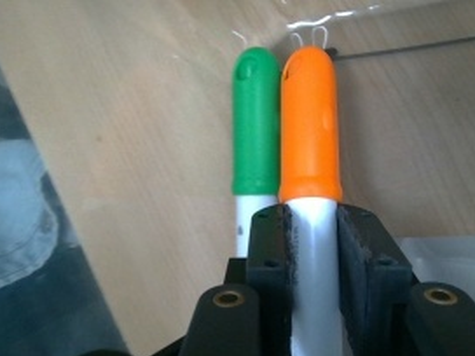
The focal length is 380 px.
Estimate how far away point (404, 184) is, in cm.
12.3
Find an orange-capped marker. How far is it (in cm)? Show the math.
Location: (308, 77)
Endpoints: (310, 47), (310, 196)
Apparent size = 196 - 47 = 149 px
Real size ≈ 3.8 cm
Depth = focal length * real size / apparent size = 380 * 3.8 / 149 = 9.7 cm
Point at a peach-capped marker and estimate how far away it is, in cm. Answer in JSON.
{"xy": [308, 178], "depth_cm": 9.1}
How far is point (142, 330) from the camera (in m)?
0.155
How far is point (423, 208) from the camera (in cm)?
12.1
